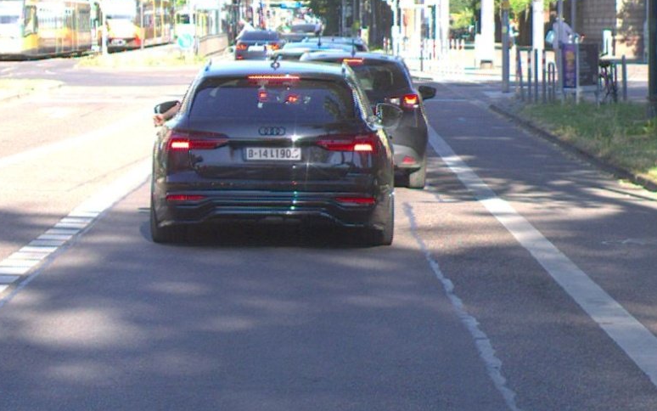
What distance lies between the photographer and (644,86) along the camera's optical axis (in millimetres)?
54794

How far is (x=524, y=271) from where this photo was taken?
20.3 meters

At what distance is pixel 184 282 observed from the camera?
19.0m

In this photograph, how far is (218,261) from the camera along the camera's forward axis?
20.6m

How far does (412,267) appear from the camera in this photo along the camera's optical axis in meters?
20.5

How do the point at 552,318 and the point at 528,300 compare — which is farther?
the point at 528,300

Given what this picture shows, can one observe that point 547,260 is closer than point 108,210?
Yes

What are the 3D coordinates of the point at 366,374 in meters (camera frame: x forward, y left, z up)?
(13.97, -0.18, -0.80)

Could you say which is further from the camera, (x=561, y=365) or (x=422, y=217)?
(x=422, y=217)

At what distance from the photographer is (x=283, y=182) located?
71.8ft

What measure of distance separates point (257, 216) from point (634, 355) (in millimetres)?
7240

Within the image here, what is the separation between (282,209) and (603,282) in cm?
320

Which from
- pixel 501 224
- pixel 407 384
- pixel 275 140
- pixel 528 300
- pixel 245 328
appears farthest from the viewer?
pixel 501 224

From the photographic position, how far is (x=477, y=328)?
16312mm

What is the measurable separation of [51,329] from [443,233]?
912 cm

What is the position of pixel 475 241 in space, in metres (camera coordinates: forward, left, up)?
(23.40, -1.18, -0.29)

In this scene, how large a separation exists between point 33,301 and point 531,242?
21.9 feet

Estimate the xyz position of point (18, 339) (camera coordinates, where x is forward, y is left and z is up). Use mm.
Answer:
(15304, 1622, -694)

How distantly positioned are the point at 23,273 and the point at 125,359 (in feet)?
17.1

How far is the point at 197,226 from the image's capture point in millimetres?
22405

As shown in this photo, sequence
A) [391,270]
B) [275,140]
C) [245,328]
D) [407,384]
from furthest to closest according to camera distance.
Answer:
[275,140] → [391,270] → [245,328] → [407,384]

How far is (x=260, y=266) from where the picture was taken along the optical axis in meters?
20.4

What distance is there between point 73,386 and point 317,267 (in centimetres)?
718
